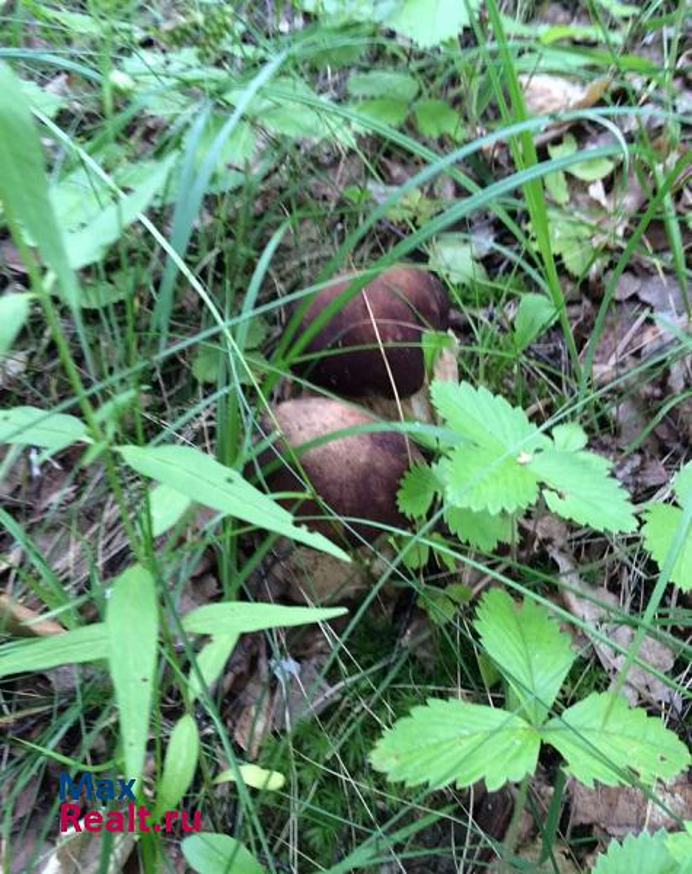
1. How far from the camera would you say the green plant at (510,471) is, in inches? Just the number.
16.0
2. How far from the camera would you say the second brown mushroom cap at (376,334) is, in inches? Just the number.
19.1
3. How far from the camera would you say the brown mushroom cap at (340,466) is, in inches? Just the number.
17.6
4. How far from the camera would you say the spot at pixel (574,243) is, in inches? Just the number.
22.6
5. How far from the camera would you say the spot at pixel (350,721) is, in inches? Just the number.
17.3
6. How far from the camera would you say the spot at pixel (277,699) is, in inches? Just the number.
17.7
